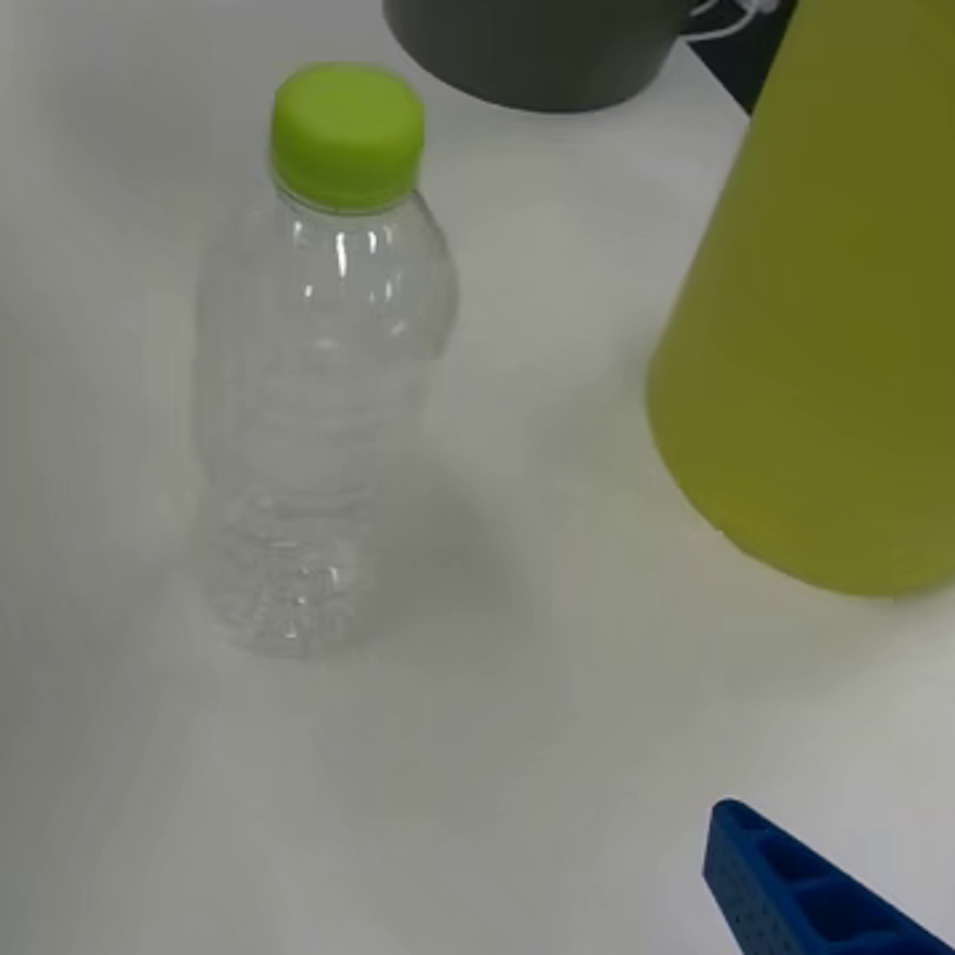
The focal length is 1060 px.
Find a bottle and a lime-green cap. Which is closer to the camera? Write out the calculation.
Bottle: at (324, 326), depth: about 23.0 cm
Lime-green cap: at (332, 137), depth: about 20.3 cm
Compare the depths: 20.3 < 23.0
Closer to the camera: lime-green cap
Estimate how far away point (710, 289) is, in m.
0.375
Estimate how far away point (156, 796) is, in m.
0.340
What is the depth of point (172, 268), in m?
0.457
